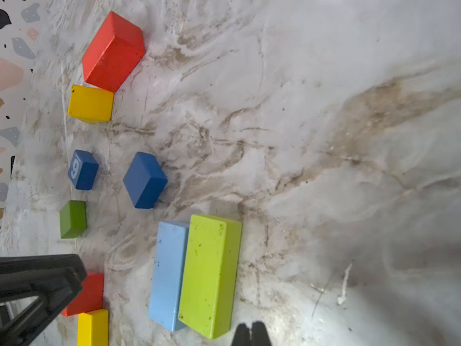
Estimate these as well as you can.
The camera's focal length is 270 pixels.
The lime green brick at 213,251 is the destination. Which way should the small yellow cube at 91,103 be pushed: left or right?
right
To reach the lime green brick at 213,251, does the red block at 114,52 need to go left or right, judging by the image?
right
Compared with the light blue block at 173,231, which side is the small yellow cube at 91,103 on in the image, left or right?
left
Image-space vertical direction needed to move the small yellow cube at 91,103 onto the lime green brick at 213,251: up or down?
down
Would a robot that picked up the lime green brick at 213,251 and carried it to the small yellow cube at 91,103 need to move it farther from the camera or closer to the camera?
farther
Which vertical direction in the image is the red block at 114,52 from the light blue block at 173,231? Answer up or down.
up
